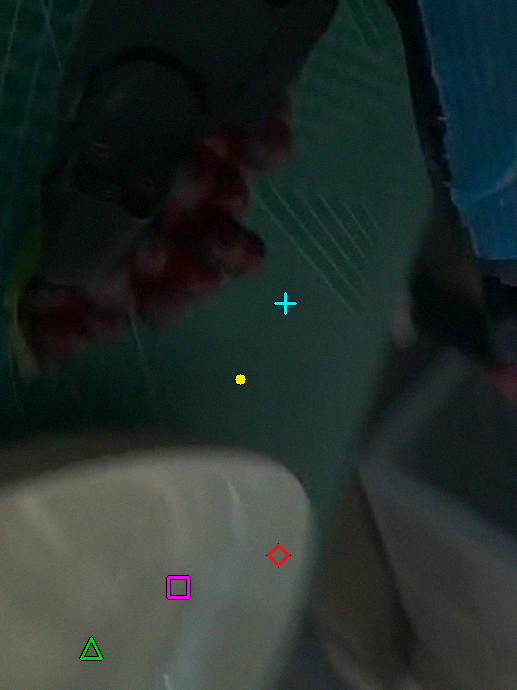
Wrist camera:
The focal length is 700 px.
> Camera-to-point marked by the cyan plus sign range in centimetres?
Roughly 34.3 cm from the viewpoint.
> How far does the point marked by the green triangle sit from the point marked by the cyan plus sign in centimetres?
Around 18.1 cm.
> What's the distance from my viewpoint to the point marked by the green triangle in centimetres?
I'd estimate 34.1 cm.
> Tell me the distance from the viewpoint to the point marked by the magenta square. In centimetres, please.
Its depth is about 36.7 cm.
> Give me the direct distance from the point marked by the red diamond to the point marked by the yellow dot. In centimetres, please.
Close to 8.6 cm.
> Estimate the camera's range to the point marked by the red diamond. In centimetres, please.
Estimated at 34.7 cm.
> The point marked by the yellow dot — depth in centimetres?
It's about 34.4 cm away.
